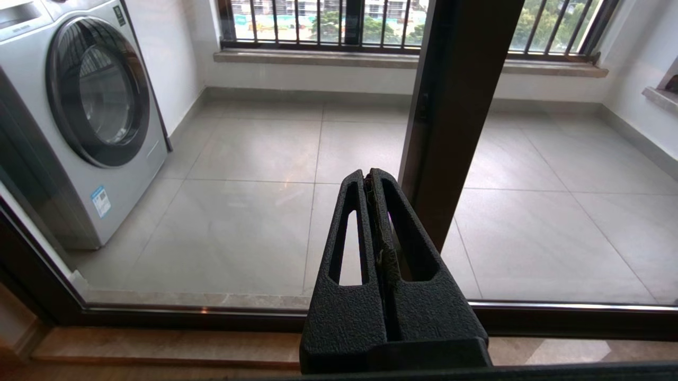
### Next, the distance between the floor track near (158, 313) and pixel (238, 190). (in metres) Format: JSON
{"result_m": 0.63}

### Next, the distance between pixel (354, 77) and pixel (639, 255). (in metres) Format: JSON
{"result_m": 1.66}

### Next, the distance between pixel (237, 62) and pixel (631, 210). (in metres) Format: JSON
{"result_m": 2.19}

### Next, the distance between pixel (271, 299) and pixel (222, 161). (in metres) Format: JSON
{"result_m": 0.83}

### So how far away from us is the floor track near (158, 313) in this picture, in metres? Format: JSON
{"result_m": 1.04}

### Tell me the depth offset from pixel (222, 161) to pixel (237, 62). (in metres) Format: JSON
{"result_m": 0.39}

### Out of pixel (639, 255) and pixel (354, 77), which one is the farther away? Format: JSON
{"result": "pixel (354, 77)"}

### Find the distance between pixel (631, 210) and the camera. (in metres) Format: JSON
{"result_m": 1.51}

